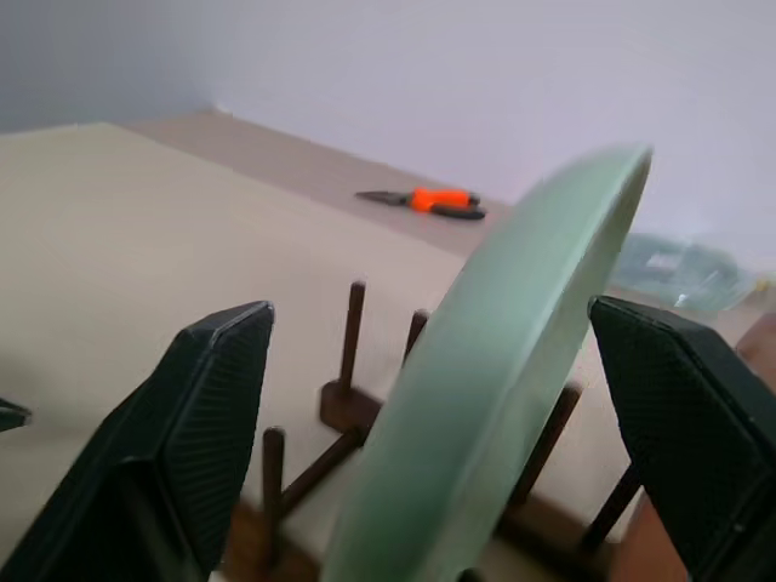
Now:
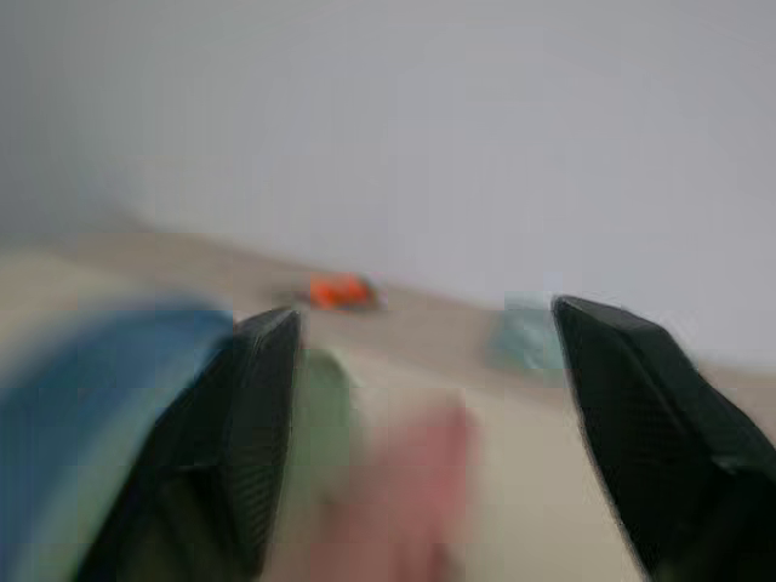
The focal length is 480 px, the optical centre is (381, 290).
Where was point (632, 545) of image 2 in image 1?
on the gripper
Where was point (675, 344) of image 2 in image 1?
on the gripper
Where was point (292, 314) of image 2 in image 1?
on the gripper
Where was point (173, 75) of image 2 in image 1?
out of view
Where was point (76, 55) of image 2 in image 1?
out of view
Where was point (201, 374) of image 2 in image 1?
on the gripper
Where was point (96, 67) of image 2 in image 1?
out of view
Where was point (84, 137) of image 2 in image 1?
out of view
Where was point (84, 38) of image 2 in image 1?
out of view
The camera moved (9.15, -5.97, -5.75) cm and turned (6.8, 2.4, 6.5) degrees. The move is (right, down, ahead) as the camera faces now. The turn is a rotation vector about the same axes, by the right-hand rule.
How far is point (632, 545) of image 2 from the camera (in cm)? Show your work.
In image 1: it moves with the camera, so can't triangulate
Depth ≈ 7.1 cm
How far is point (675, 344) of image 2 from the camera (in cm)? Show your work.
In image 1: it moves with the camera, so can't triangulate
Depth ≈ 7.1 cm
